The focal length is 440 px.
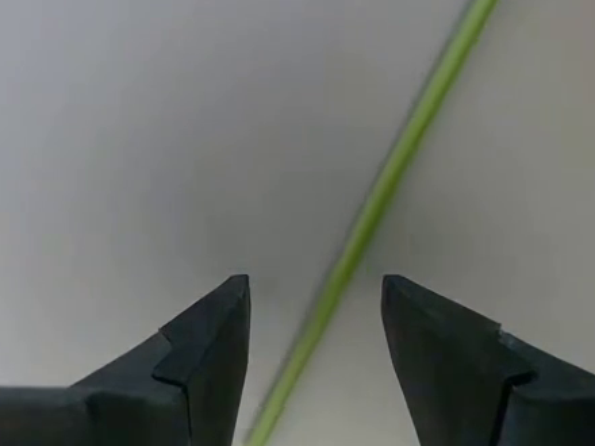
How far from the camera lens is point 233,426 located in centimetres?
8.6

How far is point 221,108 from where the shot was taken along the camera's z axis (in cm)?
9.7

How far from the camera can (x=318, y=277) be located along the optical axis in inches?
4.19

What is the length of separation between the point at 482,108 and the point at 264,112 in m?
0.05

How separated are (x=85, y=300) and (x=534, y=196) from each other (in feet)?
0.36

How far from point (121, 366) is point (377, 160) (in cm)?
6.9

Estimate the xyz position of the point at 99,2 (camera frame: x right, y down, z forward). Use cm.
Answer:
(-4.2, -4.7, 9.0)

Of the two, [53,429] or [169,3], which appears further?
[169,3]

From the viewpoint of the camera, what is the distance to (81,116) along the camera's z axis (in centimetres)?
9.5

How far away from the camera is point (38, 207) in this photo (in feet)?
0.32

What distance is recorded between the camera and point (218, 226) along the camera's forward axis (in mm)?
102

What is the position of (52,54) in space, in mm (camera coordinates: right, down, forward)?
(-53, -36, 92)

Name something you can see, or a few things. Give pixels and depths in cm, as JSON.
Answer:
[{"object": "thin green stem", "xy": [390, 177], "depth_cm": 10.3}]

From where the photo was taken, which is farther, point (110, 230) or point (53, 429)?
point (110, 230)

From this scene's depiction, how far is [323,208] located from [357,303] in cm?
2.5

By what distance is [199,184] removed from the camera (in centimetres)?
10.0

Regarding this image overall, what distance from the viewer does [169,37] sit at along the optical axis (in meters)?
0.09
